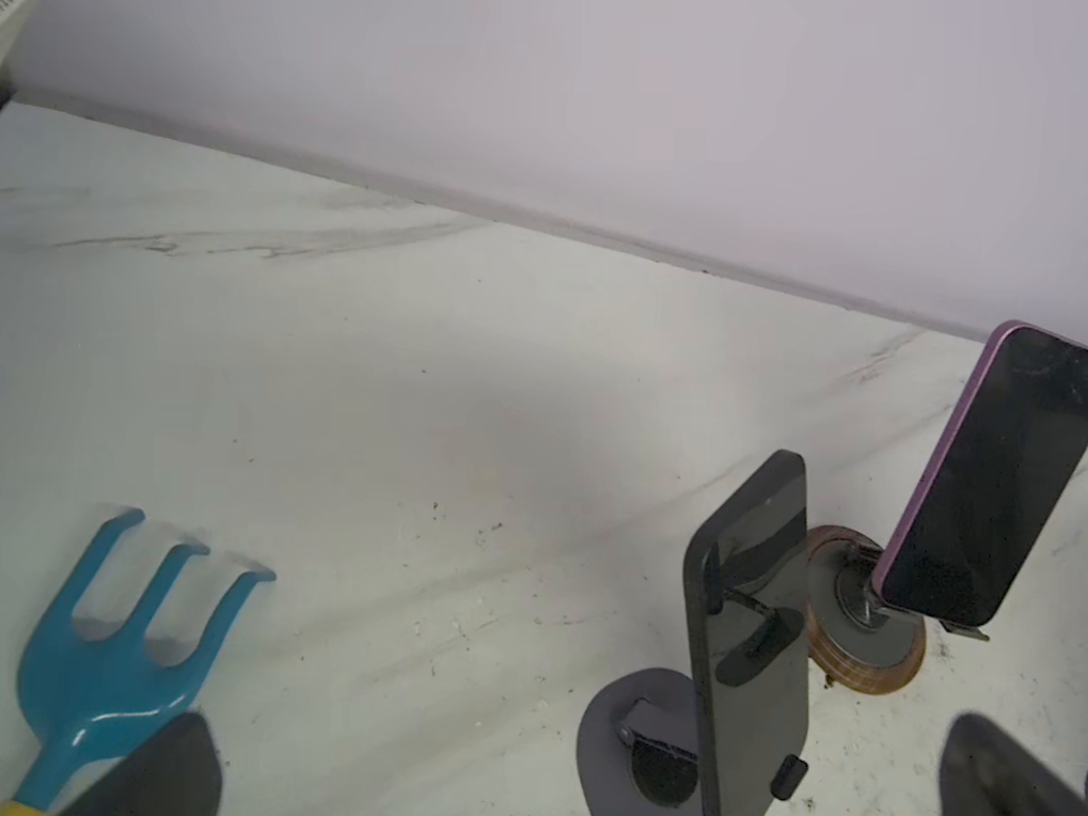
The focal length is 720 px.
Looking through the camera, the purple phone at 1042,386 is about 33.9 cm away.
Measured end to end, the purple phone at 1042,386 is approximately 14.4 cm.
